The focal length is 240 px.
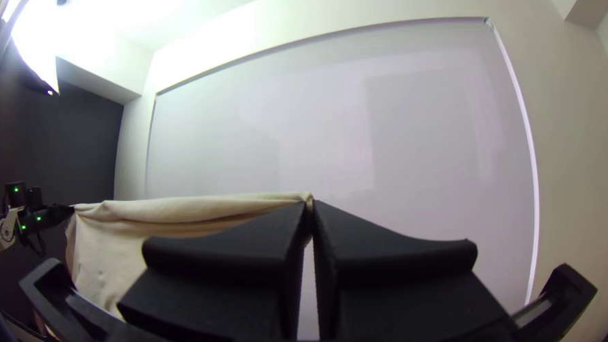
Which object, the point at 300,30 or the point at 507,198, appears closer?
the point at 507,198

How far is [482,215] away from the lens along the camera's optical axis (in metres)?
0.597

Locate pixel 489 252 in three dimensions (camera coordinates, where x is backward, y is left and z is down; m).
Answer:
(-0.575, -0.617, 0.298)

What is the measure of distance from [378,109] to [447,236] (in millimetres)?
484

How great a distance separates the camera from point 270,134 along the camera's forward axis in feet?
2.840

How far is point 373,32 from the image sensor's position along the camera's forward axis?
0.768 metres

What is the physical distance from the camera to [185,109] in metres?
1.053

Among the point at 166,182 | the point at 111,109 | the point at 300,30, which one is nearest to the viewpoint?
the point at 300,30

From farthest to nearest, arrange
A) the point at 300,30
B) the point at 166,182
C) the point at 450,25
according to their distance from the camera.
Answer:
the point at 166,182
the point at 300,30
the point at 450,25

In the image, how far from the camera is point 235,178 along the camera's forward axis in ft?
2.948

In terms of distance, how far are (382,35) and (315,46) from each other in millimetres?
273

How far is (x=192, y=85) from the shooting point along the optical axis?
1.063 metres

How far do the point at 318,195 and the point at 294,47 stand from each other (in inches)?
23.68

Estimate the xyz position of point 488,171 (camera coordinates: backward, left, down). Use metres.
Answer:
(-0.599, -0.603, 0.020)

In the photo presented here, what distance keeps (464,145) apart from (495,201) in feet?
0.740

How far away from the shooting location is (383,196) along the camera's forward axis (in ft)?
2.336

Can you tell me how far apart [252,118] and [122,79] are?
1.219 meters

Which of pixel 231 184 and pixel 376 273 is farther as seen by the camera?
pixel 231 184

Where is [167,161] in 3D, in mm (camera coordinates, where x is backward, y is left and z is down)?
(-1060, 699, -30)

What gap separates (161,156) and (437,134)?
1.257 m

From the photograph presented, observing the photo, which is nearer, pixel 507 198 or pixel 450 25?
pixel 507 198

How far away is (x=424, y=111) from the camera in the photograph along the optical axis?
2.257ft

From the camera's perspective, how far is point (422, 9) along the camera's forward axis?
700mm
